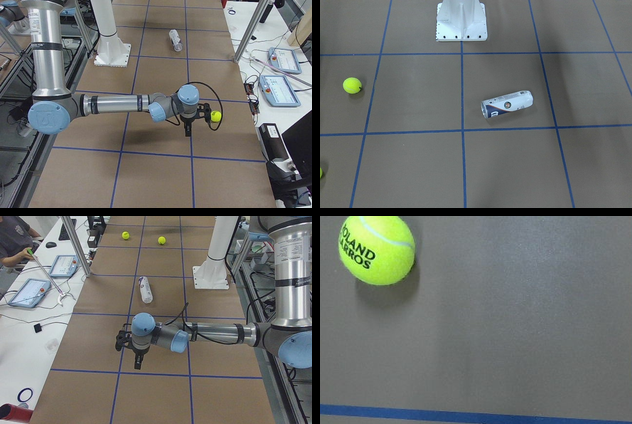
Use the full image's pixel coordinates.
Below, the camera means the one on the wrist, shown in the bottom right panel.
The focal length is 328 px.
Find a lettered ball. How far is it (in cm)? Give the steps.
Pixel: (376, 246)
Opposite edges: (338, 246), (415, 246)
Size in pixels = 415 - 338 = 77 px
Real size ≈ 6.8 cm
Distance = focal length · real size / size in pixels = 328 · 6.8 / 77 = 29.0 cm
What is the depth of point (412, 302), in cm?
34.0
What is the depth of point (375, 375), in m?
0.334
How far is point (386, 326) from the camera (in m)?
0.340
